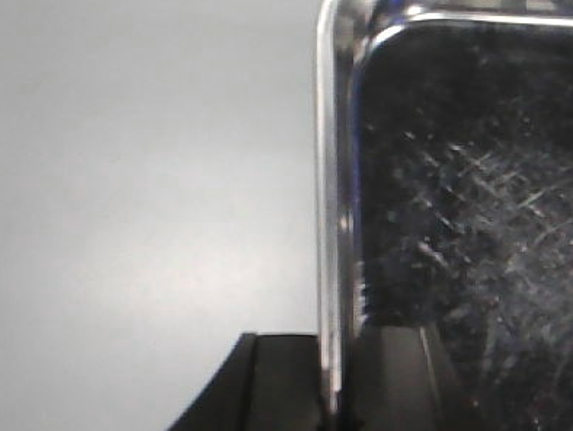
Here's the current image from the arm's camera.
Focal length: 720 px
Is the point at (38, 152) nearer to the camera than the silver tray at (559, 213), or the other way round?
[A] the point at (38, 152)
[B] the silver tray at (559, 213)
B
Estimate depth: the point at (425, 236).
[A] 4.7 cm
[B] 8.3 cm
[C] 26.1 cm
[D] 14.7 cm
D
Next, the distance between the point at (422, 25) and the silver tray at (559, 213).
[A] 5.4 cm
[B] 1.8 cm
[C] 2.6 cm
[D] 3.7 cm
A
Compared to the point at (422, 25), how much farther from the lens is the point at (18, 422)?
[A] 349.8 cm
[B] 49.6 cm
[C] 95.1 cm
[D] 182.4 cm
C
How far away does the point at (172, 41) sit from the point where this was shot?
[A] 215.8 cm
[B] 86.7 cm
[C] 55.0 cm
[D] 136.8 cm
D
Kindly provide the distance between the point at (38, 152) and the point at (172, 41).
[A] 47.8 cm
[B] 32.1 cm
B
